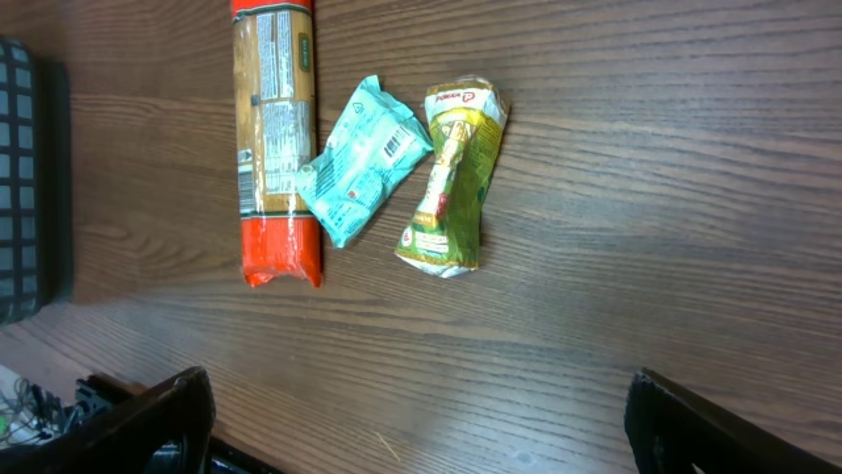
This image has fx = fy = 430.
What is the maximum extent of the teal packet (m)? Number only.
0.114

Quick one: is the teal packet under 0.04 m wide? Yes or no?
No

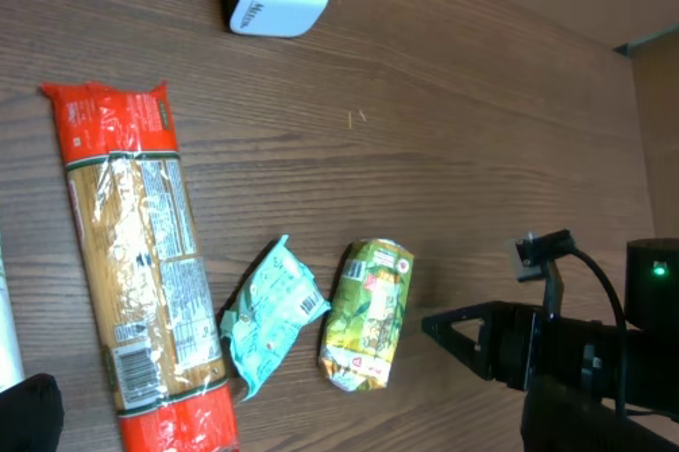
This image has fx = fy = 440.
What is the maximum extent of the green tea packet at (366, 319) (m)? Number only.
0.143

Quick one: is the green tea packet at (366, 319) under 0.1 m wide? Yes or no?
Yes

